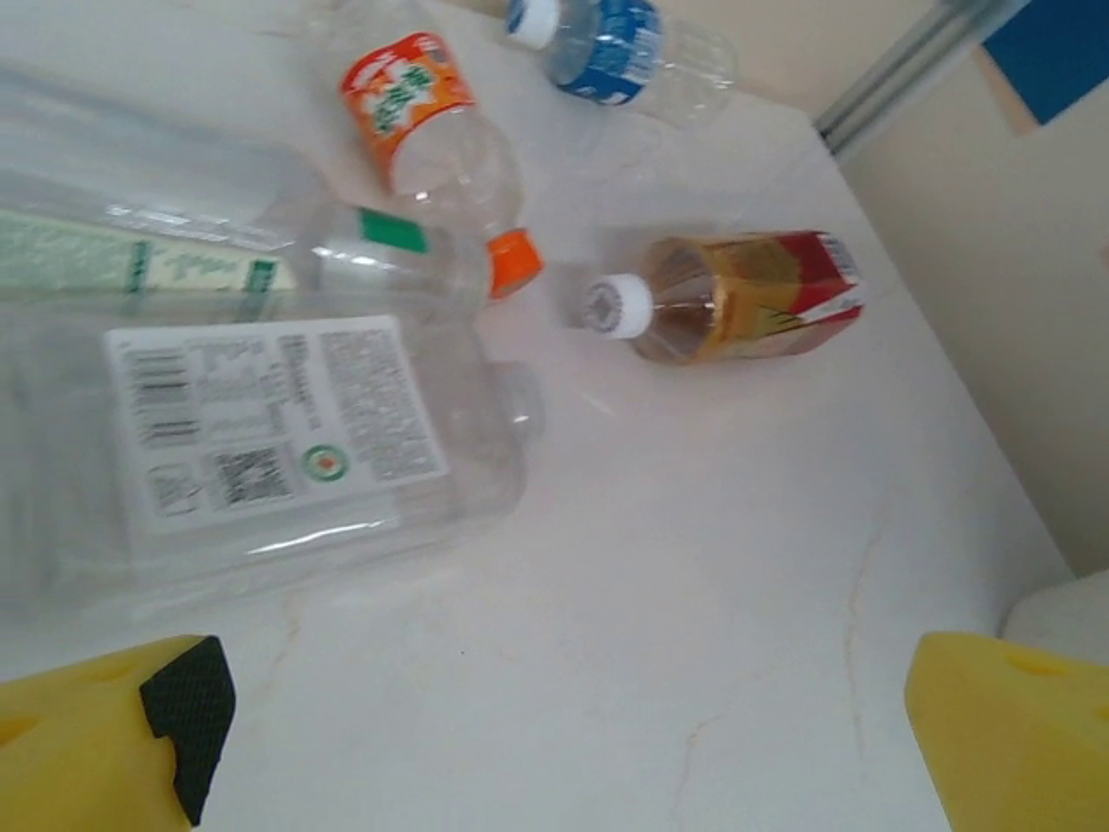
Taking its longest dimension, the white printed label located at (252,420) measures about 8cm.
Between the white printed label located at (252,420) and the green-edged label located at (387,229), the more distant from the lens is the green-edged label.
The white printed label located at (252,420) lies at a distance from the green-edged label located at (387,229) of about 10cm.
